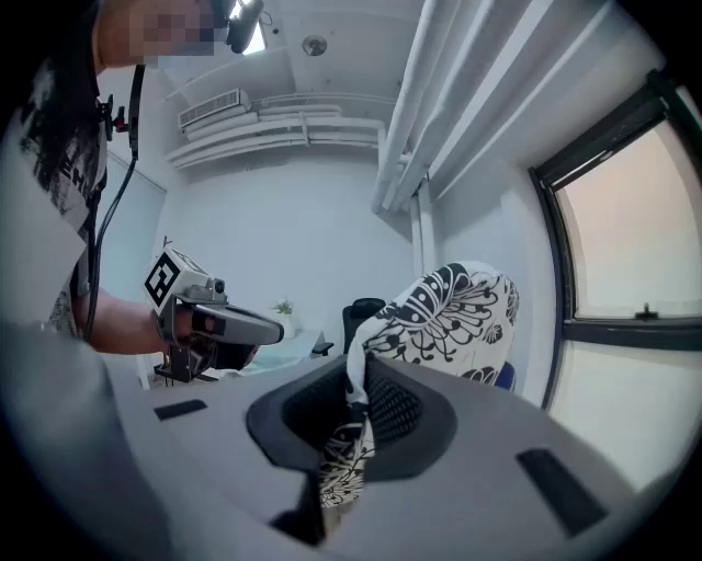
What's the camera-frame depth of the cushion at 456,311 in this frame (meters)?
From the lens, the cushion at 456,311 is about 0.125 meters away.
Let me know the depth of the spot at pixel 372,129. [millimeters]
Seen from the camera, the spot at pixel 372,129 lies at a depth of 1445 millimeters.
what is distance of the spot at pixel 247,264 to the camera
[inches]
The range from the camera to the spot at pixel 247,264 is 64.9 inches.
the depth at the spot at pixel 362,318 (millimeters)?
The spot at pixel 362,318 has a depth from the camera of 1487 millimeters.
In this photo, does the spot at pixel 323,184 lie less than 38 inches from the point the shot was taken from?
No
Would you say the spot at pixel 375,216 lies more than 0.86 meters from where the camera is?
Yes
